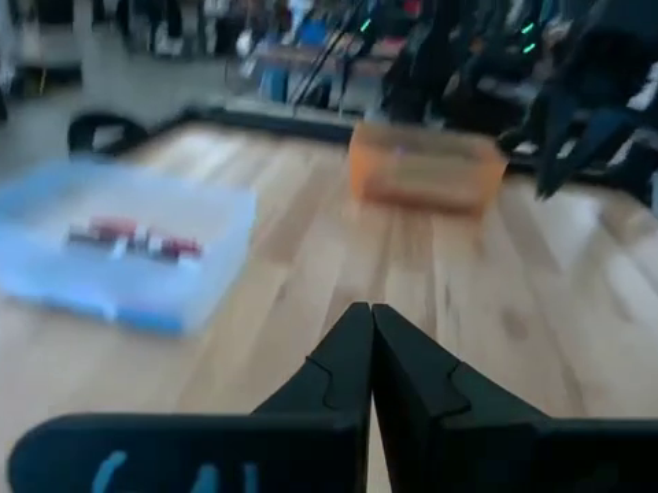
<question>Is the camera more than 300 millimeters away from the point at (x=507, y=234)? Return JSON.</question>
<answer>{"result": true}</answer>
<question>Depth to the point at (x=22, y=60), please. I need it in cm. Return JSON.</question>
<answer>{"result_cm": 397.3}</answer>
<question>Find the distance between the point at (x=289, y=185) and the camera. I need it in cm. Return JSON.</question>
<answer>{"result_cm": 56.7}</answer>
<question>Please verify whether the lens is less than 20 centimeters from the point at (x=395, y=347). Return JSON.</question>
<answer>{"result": true}</answer>
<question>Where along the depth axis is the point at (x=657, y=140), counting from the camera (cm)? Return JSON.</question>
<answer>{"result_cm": 32.3}</answer>
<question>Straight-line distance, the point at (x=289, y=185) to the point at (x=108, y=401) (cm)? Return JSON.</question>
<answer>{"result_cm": 35.9}</answer>
